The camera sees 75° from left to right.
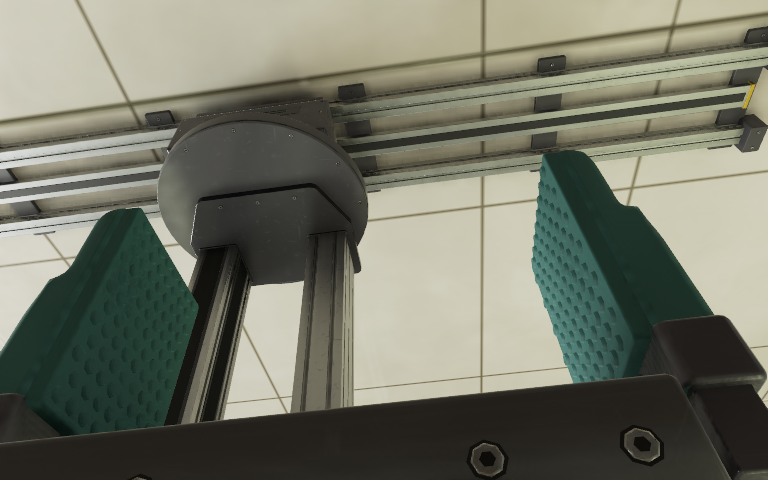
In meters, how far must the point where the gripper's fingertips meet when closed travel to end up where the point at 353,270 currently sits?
1.017

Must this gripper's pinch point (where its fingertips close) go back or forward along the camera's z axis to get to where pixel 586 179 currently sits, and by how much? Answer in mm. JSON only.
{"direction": "back", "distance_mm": 26}

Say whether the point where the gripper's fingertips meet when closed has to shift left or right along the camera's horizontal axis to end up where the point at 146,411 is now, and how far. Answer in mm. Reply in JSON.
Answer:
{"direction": "left", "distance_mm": 44}

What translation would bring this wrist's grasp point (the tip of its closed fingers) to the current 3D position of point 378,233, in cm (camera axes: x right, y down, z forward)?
(-0.7, -1.8, 130.4)

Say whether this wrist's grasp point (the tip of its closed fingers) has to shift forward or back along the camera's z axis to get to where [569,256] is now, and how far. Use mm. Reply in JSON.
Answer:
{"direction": "back", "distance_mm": 28}

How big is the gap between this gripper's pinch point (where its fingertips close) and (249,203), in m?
0.935

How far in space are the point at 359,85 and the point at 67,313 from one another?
1087 millimetres

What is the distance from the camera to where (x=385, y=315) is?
1.682 metres

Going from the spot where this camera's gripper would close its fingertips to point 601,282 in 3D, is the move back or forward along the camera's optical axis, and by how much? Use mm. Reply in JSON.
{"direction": "back", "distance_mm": 43}

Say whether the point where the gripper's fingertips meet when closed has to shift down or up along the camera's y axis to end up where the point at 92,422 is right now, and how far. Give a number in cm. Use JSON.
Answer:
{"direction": "down", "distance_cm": 3.5}

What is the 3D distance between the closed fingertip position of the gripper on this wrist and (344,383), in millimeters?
749

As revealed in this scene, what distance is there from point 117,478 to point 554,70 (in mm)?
1200

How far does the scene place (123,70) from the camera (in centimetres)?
109.0

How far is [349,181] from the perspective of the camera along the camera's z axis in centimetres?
101.8

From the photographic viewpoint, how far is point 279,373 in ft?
6.180

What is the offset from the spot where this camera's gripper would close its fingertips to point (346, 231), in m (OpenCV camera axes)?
(-0.072, -0.018, 0.954)

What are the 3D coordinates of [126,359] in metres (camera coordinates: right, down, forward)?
(-0.054, 0.025, 0.107)

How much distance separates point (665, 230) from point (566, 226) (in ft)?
5.179

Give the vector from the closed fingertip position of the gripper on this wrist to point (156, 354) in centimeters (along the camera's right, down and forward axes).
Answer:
(-4.5, 2.8, -1.1)

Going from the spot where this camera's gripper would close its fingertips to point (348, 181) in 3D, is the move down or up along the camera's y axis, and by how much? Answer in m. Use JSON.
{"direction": "up", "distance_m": 0.118}
